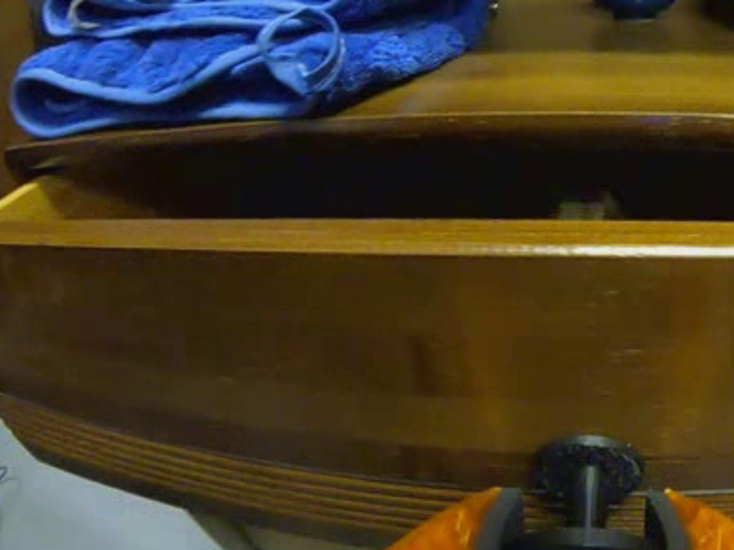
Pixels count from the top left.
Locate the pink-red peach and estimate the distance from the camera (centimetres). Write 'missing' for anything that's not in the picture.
missing
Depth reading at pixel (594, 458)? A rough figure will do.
12 centimetres
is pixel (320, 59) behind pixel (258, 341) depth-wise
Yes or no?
yes
